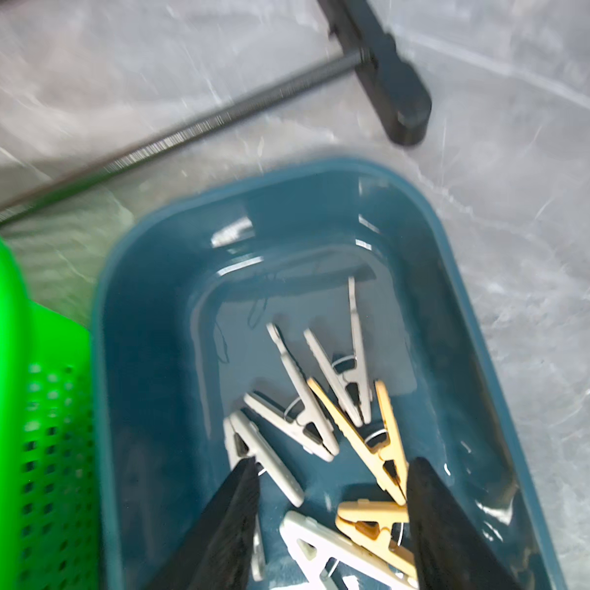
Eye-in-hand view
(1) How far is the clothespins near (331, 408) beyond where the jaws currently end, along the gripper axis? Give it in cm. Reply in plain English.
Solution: Moving straight along its axis, the tool tip reaches the level of the clothespins near (331, 408) after 7.6 cm.
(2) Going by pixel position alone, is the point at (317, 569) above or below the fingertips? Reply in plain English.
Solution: In the camera image, the point at (317, 569) is below the fingertips.
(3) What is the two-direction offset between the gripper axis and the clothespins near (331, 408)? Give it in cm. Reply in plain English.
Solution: The in-plane displacement from the gripper axis to the clothespins near (331, 408) amounts to 0.2 cm left and 5.3 cm down.
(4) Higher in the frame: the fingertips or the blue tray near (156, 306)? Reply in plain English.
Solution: The blue tray near (156, 306) is higher in the frame.
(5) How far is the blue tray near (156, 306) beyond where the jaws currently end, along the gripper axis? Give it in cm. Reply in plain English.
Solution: Moving straight along its axis, the tool tip reaches the level of the blue tray near (156, 306) after 9.6 cm.
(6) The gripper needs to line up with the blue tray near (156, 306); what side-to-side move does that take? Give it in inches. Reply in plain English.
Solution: Taken left-right from the claw, the blue tray near (156, 306) is located 3.9 in left.
